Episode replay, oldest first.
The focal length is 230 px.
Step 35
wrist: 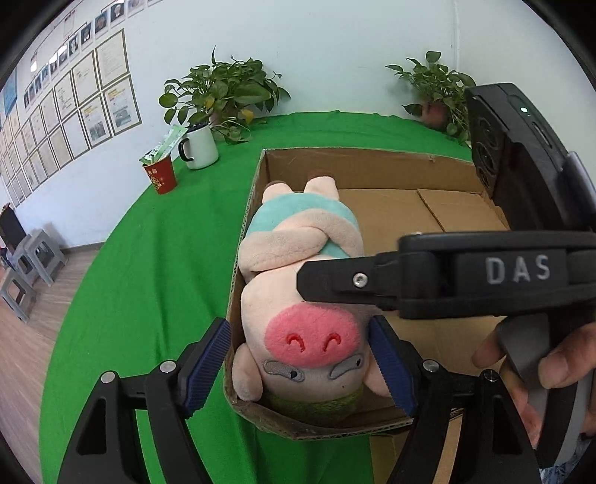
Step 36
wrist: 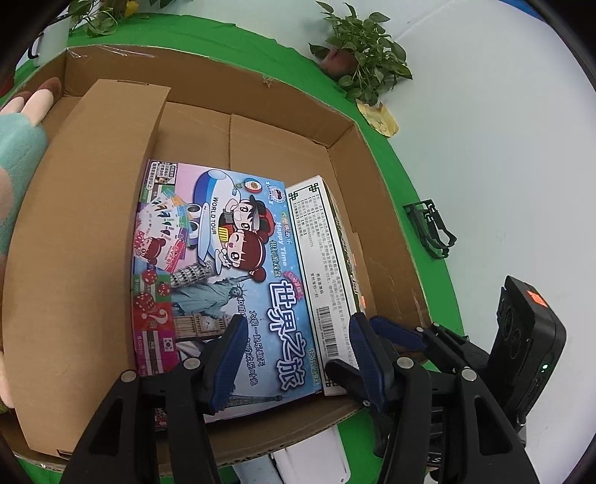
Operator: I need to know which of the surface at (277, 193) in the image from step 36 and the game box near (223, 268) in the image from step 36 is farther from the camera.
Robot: It's the surface at (277, 193) in the image from step 36.
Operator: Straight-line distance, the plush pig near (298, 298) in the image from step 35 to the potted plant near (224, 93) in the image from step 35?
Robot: Close to 80.3 centimetres.
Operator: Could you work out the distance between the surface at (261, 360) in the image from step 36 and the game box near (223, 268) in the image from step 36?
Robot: Straight line: 6.7 centimetres.
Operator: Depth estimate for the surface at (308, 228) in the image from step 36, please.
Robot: I'd estimate 19.3 centimetres.
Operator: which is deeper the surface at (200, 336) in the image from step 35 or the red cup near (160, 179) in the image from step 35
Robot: The more distant is the red cup near (160, 179) in the image from step 35.
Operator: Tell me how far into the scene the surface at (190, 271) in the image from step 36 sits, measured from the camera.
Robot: Roughly 13.4 centimetres.
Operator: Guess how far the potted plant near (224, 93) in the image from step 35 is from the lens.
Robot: Maybe 60.2 centimetres.
